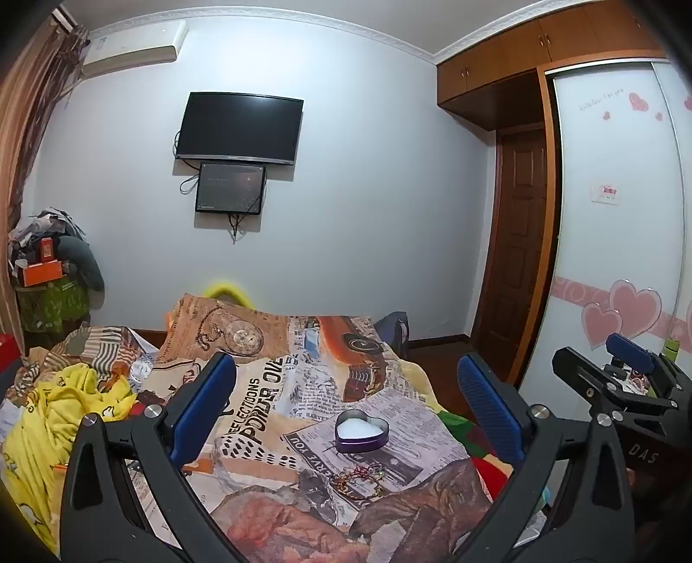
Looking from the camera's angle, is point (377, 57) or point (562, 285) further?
point (377, 57)

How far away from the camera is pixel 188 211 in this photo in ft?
4.364

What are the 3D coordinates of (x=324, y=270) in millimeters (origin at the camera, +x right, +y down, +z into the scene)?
(-143, -55, 1710)

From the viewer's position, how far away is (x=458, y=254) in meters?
2.095

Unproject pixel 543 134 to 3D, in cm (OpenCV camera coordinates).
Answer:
(153.7, -113.5, 142.2)

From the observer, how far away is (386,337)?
1710 millimetres

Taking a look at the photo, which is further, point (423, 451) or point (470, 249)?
point (470, 249)

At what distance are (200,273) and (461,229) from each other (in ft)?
6.473

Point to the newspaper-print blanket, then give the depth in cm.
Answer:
(268, 381), 54.4 cm

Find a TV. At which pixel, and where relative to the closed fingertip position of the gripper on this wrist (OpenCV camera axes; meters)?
[240,128], offset (-0.607, -0.896, 1.129)

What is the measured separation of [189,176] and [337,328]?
1.224 m

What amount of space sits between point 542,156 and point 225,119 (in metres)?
2.221

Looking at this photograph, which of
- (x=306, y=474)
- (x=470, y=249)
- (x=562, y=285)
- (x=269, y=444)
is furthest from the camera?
(x=470, y=249)

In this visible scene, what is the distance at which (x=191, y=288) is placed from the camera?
1.429m

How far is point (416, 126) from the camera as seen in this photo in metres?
1.703

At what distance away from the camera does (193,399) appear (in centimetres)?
7.5

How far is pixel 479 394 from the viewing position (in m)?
0.090

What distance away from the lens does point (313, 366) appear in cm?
62.5

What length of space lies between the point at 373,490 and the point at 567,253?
49.55 inches

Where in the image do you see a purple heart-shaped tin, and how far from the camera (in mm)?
[361, 436], 412 mm
